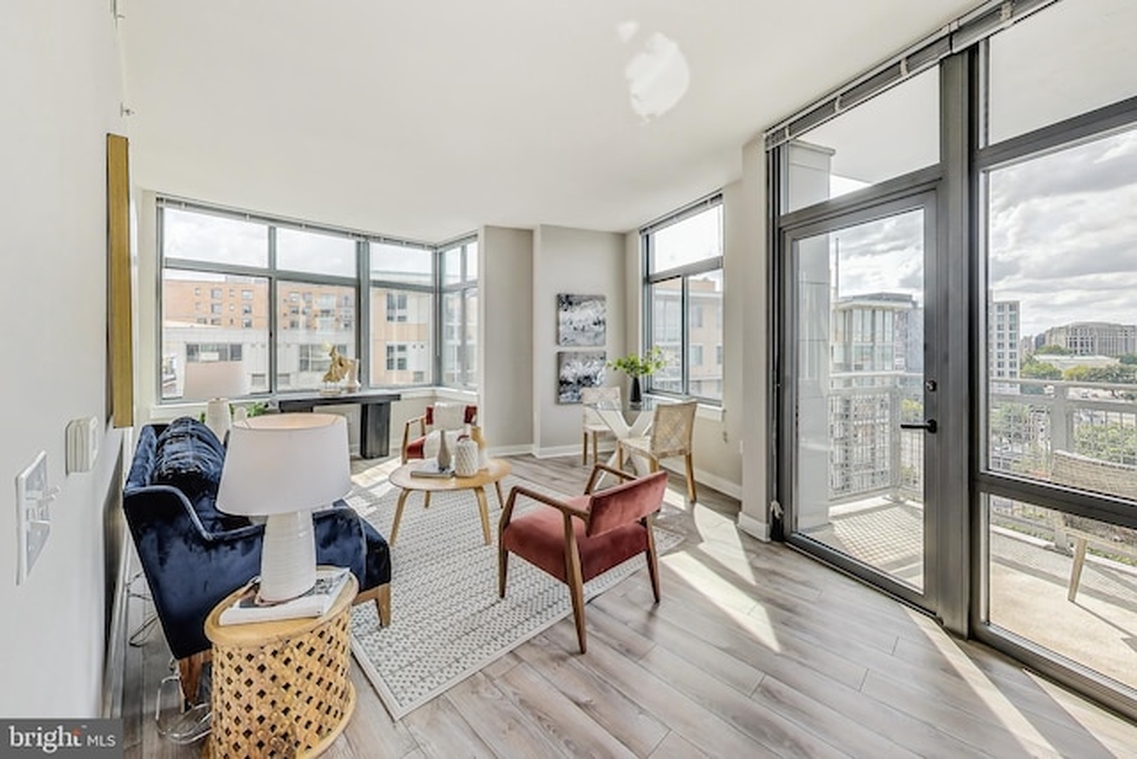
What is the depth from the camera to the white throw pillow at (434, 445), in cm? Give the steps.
Opposite edges: (426, 434), (462, 434)
Actual size parallel to the image plane ≈ 30.0 cm
Apparent size = 462 - 426 = 36 px
Focal length ≈ 500 px
Depth = focal length × actual size / apparent size = 500 × 30.0 / 36 = 416.7 cm
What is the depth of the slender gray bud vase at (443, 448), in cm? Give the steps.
Opposite edges: (443, 429), (443, 472)
Actual size parallel to the image plane ≈ 29.6 cm
Apparent size = 472 - 429 = 43 px
Depth = focal length × actual size / apparent size = 500 × 29.6 / 43 = 344.2 cm
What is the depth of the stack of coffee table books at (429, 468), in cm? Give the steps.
Opposite edges: (410, 473), (454, 473)
Actual size parallel to the image plane ≈ 30.3 cm
Apparent size = 454 - 410 = 44 px
Depth = focal length × actual size / apparent size = 500 × 30.3 / 44 = 344.3 cm
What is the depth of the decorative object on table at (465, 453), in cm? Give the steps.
Opposite edges: (466, 435), (467, 477)
Actual size parallel to the image plane ≈ 27.6 cm
Apparent size = √((467 - 466)² + (477 - 435)²) = 42 px
Depth = focal length × actual size / apparent size = 500 × 27.6 / 42 = 328.6 cm
